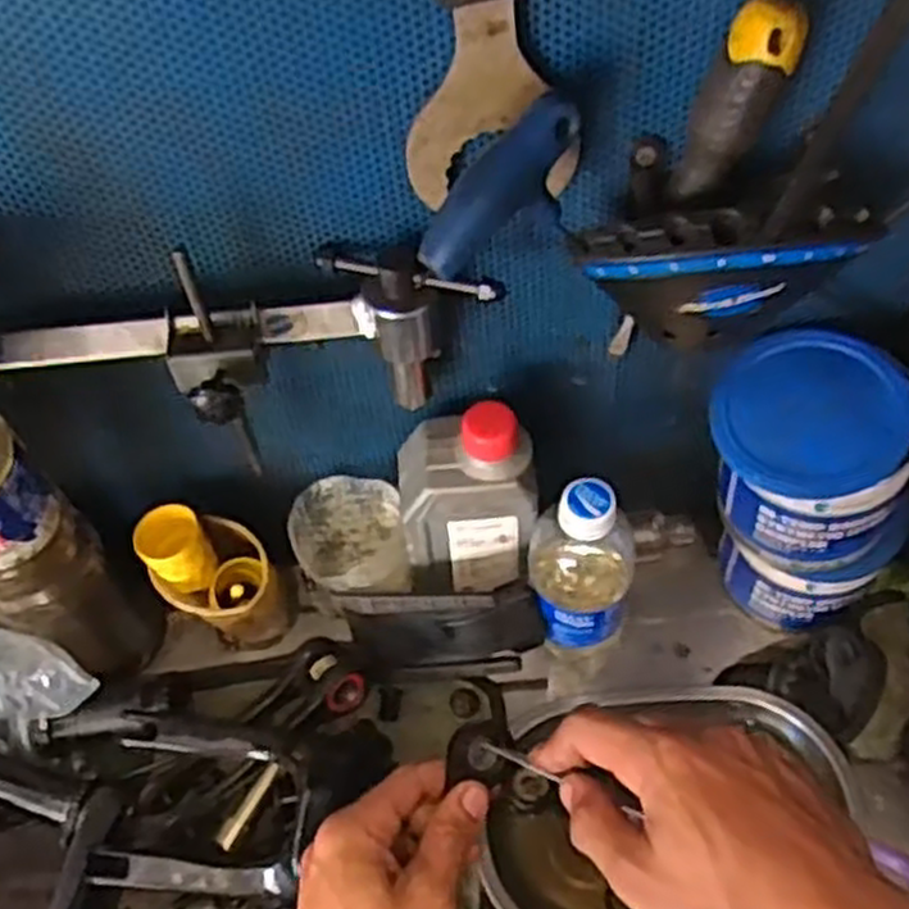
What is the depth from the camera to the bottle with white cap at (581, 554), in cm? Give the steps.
Edges: (581, 477), (581, 651)
True size across the view ≈ 10.3 cm
Apparent size = 651 - 477 = 174 px
Focal length ≈ 990 px
Depth = focal length * true size / apparent size = 990 * 10.3 / 174 = 58.6 cm
